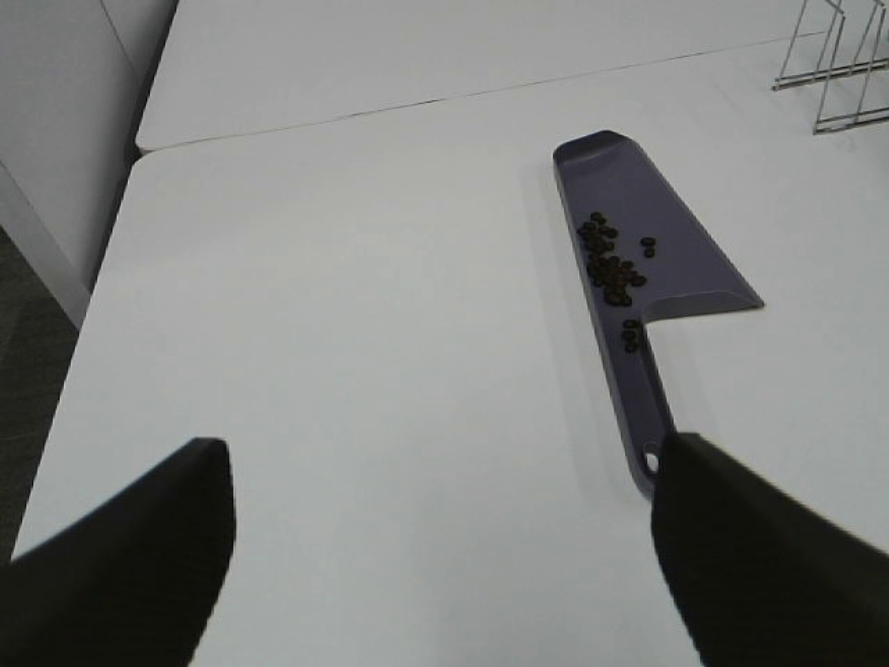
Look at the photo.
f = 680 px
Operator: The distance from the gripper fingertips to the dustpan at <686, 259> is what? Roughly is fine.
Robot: Approx. 42 cm
